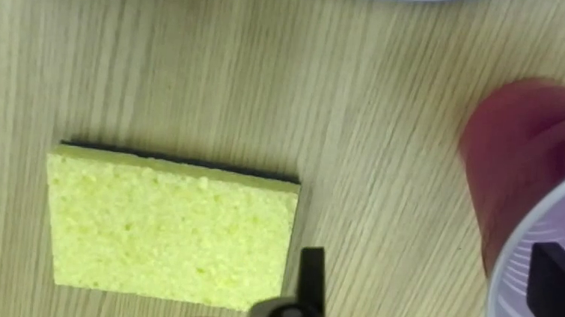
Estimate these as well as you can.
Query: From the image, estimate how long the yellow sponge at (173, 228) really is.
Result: 11.0cm
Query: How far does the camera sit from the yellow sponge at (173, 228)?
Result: 25.4cm
